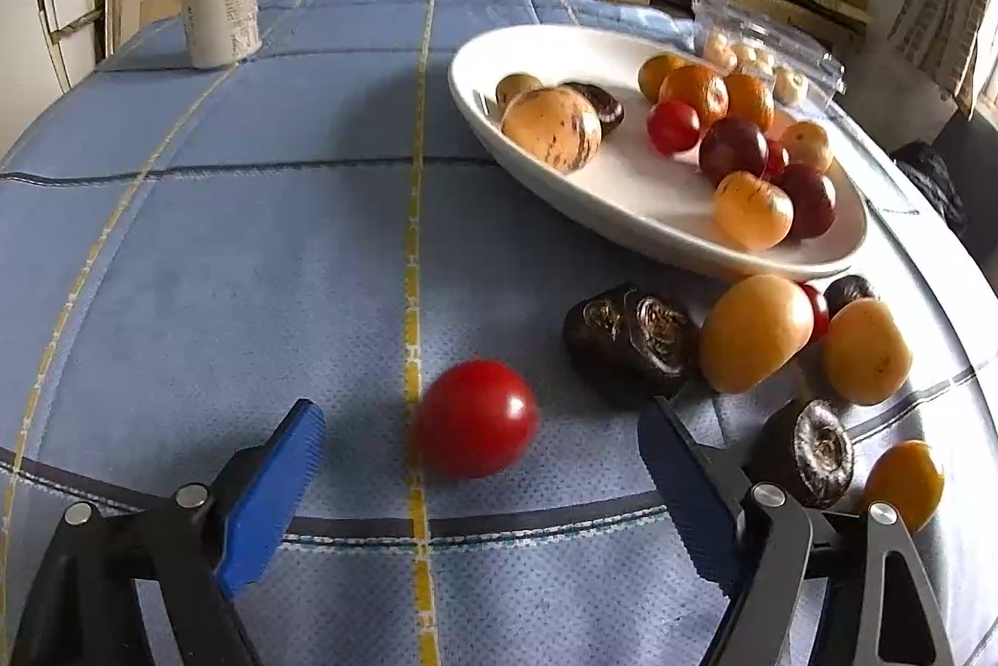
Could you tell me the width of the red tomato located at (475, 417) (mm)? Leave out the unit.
30
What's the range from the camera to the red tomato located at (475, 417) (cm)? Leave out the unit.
10.7
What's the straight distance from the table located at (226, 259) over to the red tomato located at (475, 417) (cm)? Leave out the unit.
12.4
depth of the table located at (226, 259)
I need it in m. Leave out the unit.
0.162
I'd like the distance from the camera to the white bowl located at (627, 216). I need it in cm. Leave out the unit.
14.5
